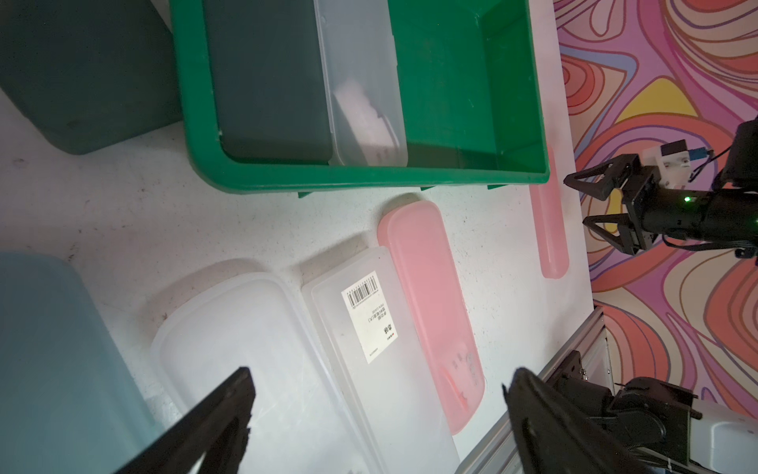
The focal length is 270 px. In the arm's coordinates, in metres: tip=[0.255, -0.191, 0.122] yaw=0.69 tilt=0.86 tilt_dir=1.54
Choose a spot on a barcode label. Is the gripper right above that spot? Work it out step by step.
Barcode label: at (367, 287)
Going straight down, the gripper lands at: (286, 333)
Gap right in the picture ≈ 0.053 m
Gap up in the picture ≈ 0.026 m
Picture right, in the arm's axes = (cos(yaw), sin(yaw)) = (cos(0.69), sin(0.69)) = (0.771, 0.637)
Picture up, in the arm's axes = (-sin(yaw), cos(yaw)) = (-0.637, 0.771)
Move = gap right × picture right + gap up × picture up = 0.053 × (0.771, 0.637) + 0.026 × (-0.637, 0.771) = (0.024, 0.054) m
Goal = tip + move = (0.255, -0.191) + (0.024, 0.054) = (0.279, -0.137) m
Distance to move = √(0.024² + 0.054²) = 0.059 m
Lined up (within 0.02 m)? 0.059 ≥ 0.02, so no
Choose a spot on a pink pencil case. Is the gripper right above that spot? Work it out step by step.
Pink pencil case: at (411, 232)
Going straight down, the gripper lands at: (286, 333)
Gap right in the picture ≈ 0.108 m
Gap up in the picture ≈ 0.070 m
Picture right, in the arm's axes = (cos(yaw), sin(yaw)) = (cos(0.69), sin(0.69)) = (0.771, 0.637)
Picture up, in the arm's axes = (-sin(yaw), cos(yaw)) = (-0.637, 0.771)
Move = gap right × picture right + gap up × picture up = 0.108 × (0.771, 0.637) + 0.070 × (-0.637, 0.771) = (0.039, 0.123) m
Goal = tip + move = (0.255, -0.191) + (0.039, 0.123) = (0.294, -0.068) m
Distance to move = √(0.039² + 0.123²) = 0.129 m
Lined up (within 0.02 m)? 0.129 ≥ 0.02, so no
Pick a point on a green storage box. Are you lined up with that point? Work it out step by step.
Green storage box: at (467, 71)
Going straight down, the gripper lands at: (286, 333)
Gap right in the picture ≈ 0.217 m
Gap up in the picture ≈ 0.276 m
Picture right, in the arm's axes = (cos(yaw), sin(yaw)) = (cos(0.69), sin(0.69)) = (0.771, 0.637)
Picture up, in the arm's axes = (-sin(yaw), cos(yaw)) = (-0.637, 0.771)
Move = gap right × picture right + gap up × picture up = 0.217 × (0.771, 0.637) + 0.276 × (-0.637, 0.771) = (-0.009, 0.351) m
Goal = tip + move = (0.255, -0.191) + (-0.009, 0.351) = (0.246, 0.160) m
Distance to move = √((-0.009)² + 0.351²) = 0.351 m
Lined up (within 0.02 m)? 0.351 ≥ 0.02, so no
